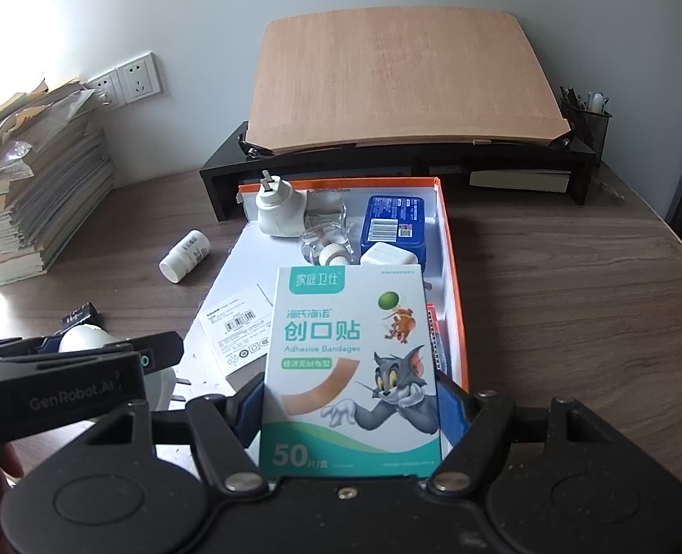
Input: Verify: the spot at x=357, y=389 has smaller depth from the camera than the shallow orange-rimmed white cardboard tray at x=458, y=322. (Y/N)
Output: Y
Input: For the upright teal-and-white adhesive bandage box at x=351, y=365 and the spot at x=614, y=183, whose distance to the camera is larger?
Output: the spot at x=614, y=183
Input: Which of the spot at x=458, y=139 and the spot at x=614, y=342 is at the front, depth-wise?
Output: the spot at x=614, y=342
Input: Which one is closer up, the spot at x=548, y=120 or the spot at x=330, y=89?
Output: the spot at x=548, y=120
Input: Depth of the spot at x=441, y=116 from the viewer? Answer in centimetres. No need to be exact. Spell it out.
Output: thirty-five centimetres
